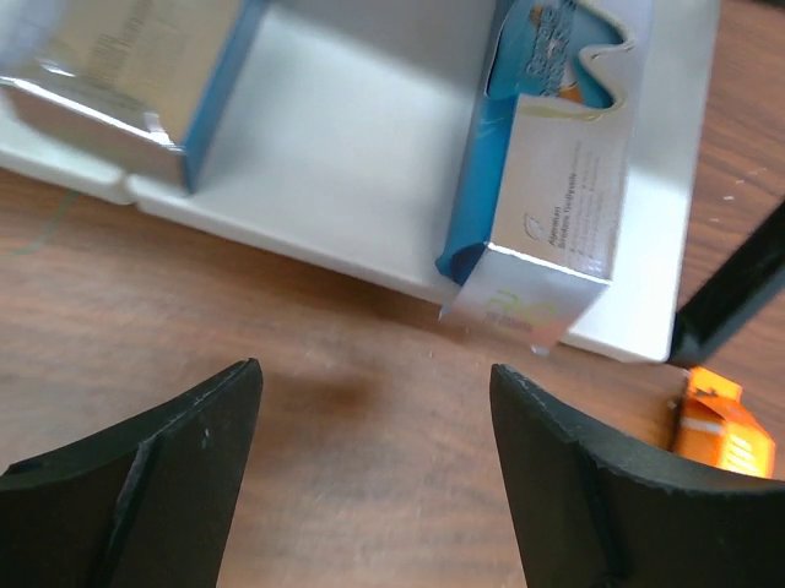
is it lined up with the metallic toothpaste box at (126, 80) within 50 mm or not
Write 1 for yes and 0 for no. 0
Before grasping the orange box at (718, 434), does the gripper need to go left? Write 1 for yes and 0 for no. 0
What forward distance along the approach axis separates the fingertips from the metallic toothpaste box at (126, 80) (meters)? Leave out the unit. 0.041
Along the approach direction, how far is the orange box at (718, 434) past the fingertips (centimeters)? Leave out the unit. 1.8
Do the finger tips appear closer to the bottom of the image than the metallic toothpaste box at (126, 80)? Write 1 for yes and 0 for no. 1
